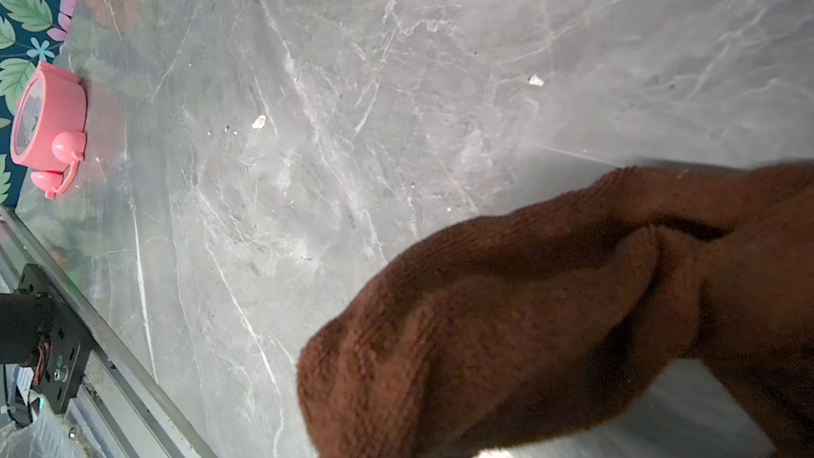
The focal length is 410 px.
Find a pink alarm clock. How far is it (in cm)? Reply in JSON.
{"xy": [47, 148], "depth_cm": 45.7}
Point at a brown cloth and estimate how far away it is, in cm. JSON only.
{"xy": [643, 303], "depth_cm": 11.1}
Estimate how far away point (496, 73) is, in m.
0.179
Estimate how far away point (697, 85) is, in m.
0.136
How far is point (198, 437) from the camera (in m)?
0.261
